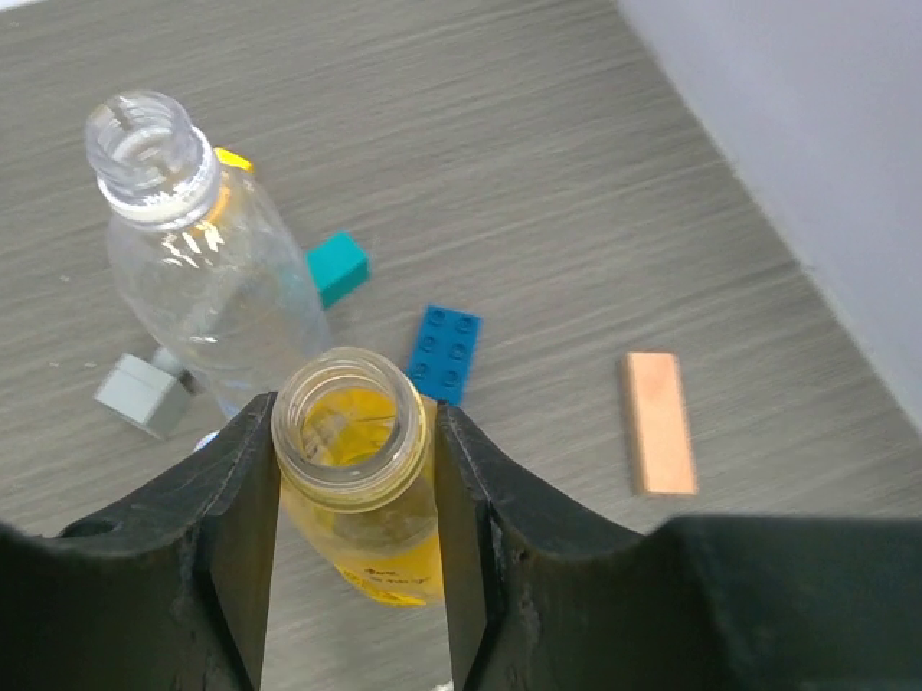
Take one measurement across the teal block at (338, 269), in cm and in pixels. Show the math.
True span: about 3.2 cm
Edges: (321, 244), (352, 290)
Span in pixels = sqrt((352 - 321)^2 + (290 - 244)^2) = 55 px
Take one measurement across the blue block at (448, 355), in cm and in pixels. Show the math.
True span: about 3.1 cm
Edges: (414, 346), (471, 362)
Span in pixels = sqrt((471 - 414)^2 + (362 - 346)^2) = 59 px
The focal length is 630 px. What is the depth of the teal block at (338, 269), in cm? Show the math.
Depth = focal length * true span / span in pixels = 630 * 3.2 / 55 = 36.7 cm
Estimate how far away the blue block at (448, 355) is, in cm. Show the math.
Depth = focal length * true span / span in pixels = 630 * 3.1 / 59 = 33.1 cm
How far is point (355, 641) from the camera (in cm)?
29.4
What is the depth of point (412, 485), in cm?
14.6
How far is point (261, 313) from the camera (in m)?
0.205
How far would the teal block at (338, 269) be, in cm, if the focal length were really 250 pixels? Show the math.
Depth = focal length * true span / span in pixels = 250 * 3.2 / 55 = 14.5 cm
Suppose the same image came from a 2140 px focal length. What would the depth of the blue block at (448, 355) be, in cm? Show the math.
Depth = focal length * true span / span in pixels = 2140 * 3.1 / 59 = 112.4 cm
